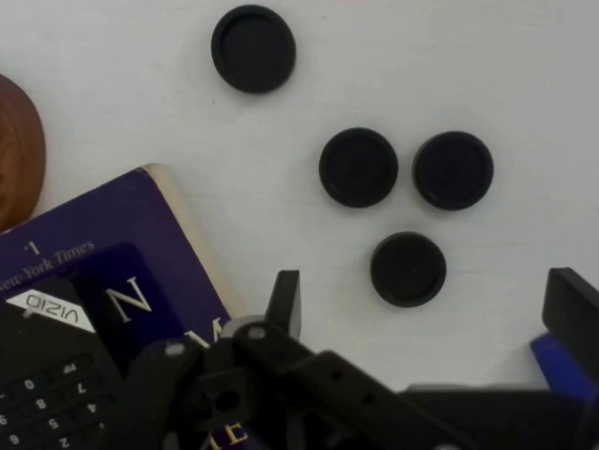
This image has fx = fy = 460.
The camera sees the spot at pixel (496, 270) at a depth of 0.19 m.
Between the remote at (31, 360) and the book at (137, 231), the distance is 0.05 m.
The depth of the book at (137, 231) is 0.17 m.
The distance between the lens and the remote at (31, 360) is 0.15 m.
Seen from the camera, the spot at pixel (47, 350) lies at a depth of 0.15 m.
